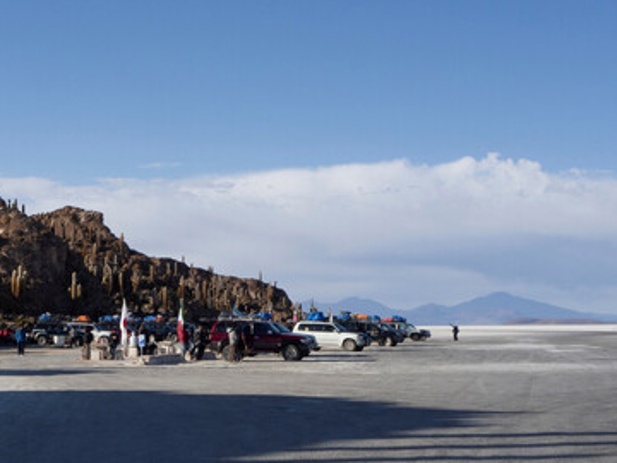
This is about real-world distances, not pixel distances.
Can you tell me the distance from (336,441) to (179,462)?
2688 mm

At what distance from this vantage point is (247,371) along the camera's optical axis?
29.0 meters

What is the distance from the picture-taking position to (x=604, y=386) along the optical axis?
2307 centimetres

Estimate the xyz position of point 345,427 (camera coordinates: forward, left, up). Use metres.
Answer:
(13.27, -0.52, -2.87)

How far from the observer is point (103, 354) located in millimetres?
36985

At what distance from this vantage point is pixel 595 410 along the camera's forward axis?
54.3 feet

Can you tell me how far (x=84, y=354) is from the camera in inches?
1521

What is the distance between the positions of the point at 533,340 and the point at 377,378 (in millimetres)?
55054

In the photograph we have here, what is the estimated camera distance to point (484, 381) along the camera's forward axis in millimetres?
24366

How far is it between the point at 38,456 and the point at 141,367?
21.6 m

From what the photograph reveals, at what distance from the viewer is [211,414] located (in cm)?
1496

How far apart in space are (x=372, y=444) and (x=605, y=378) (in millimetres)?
17173

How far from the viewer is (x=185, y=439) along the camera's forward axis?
11.6 m

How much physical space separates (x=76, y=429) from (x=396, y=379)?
45.7ft

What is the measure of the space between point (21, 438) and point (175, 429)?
232cm

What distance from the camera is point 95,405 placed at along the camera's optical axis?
16.0 meters

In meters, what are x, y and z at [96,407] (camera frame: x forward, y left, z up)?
(15.68, 3.76, -3.14)

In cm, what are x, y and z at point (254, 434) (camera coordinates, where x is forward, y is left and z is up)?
(1228, 74, -278)
